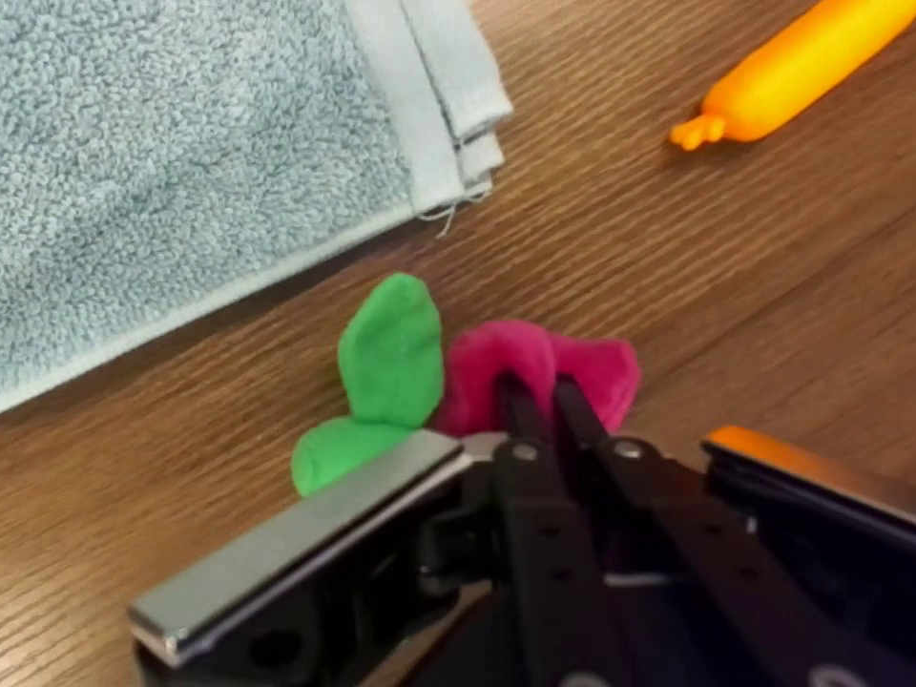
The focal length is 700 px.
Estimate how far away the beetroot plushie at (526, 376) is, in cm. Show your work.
Real size ≈ 4.8 cm
Opposite edges: (445, 380), (639, 371)
Apparent size = √((639 − 445)² + (380 − 371)²) = 194 px
Distance = focal length × real size / apparent size = 700 × 4.8 / 194 = 17.3 cm
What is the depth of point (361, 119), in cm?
17.5
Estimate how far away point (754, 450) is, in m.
0.13
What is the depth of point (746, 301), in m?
0.21
